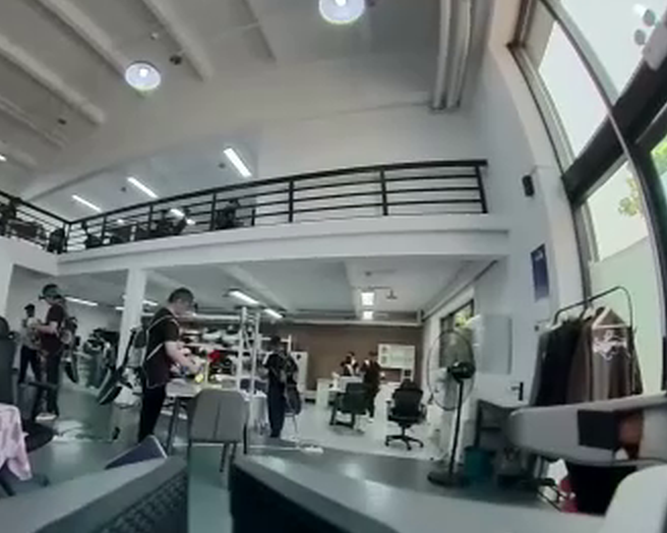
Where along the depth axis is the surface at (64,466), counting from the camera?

Approximately 54.4 in.

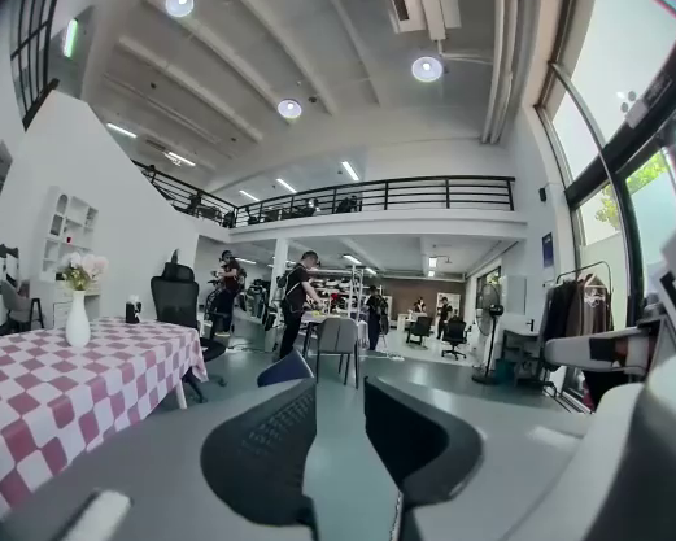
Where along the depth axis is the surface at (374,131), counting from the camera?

Approximately 169.6 in.

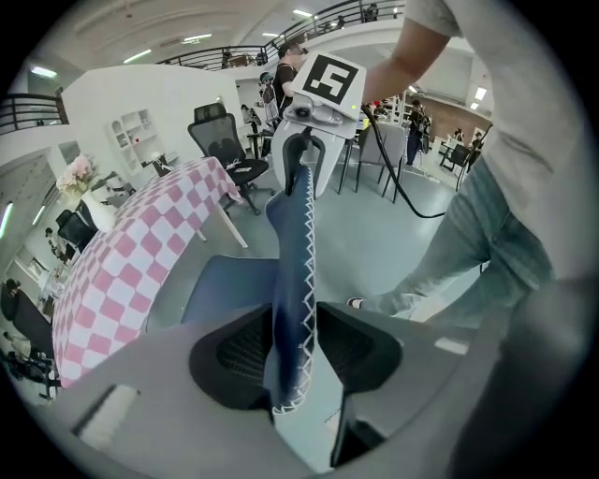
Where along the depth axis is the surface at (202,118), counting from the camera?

Approximately 39.6 in.

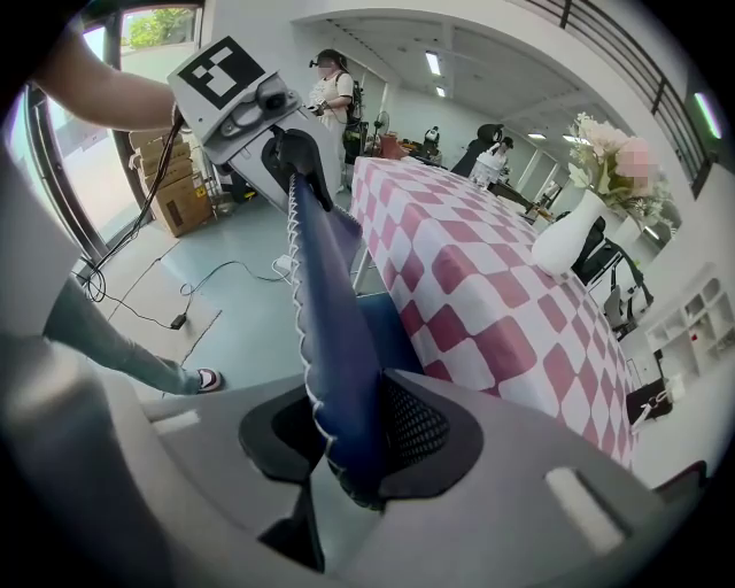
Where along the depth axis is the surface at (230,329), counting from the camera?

Approximately 30.5 in.

